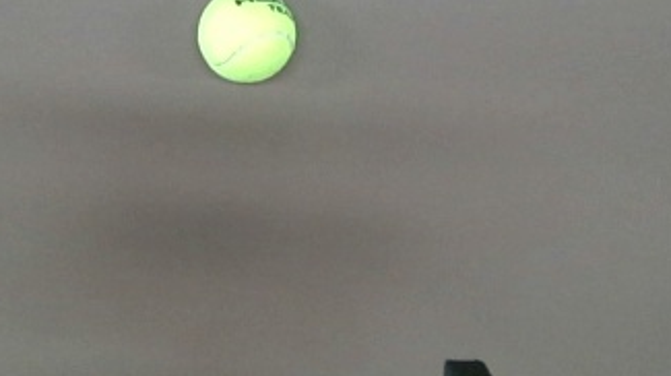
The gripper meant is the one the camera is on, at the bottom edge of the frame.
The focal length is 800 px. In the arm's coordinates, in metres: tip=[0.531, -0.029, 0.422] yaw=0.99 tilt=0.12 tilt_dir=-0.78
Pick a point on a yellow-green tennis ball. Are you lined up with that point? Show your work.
Yellow-green tennis ball: at (246, 21)
Spot straight below the gripper: (257, 53)
Gap right in the picture ≈ -0.007 m
Gap up in the picture ≈ 0.020 m
Picture right, in the arm's axes = (cos(yaw), sin(yaw)) = (cos(0.99), sin(0.99)) = (0.549, 0.836)
Picture up, in the arm's axes = (-sin(yaw), cos(yaw)) = (-0.836, 0.549)
Move = gap right · picture right + gap up · picture up = -0.007 · (0.549, 0.836) + 0.020 · (-0.836, 0.549) = (-0.021, 0.005) m
Goal = tip + move = (0.531, -0.029) + (-0.021, 0.005) = (0.510, -0.024) m
Length of the move = √((-0.021)² + 0.005²) = 0.022 m
Lined up (within 0.02 m)? 0.022 ≥ 0.02, so no
